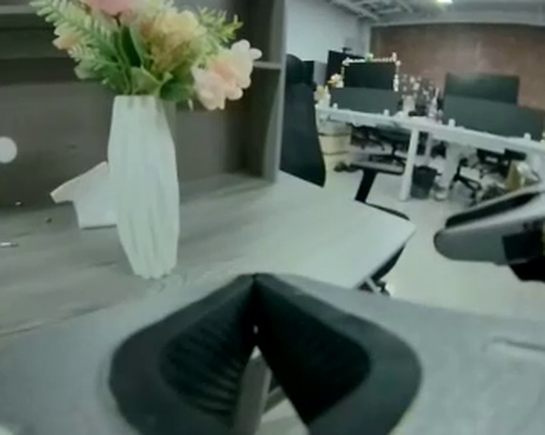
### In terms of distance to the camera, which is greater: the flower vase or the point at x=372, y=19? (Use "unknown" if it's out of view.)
The point at x=372, y=19

